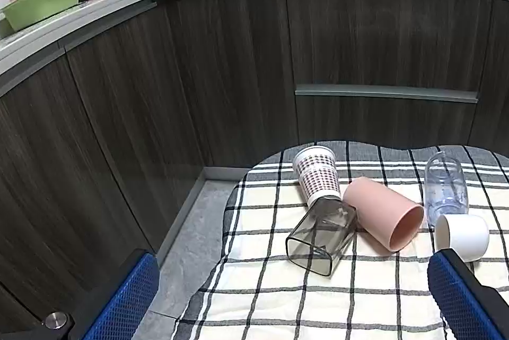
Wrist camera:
1. Drag the white cup at pixel (x=463, y=234) horizontally toward the nearest side edge of the frame. Which of its sides is at the back, left or right?
Left
2. If I add a logo on one half, which half makes it overlap the white cup at pixel (x=463, y=234), right or left?
Right
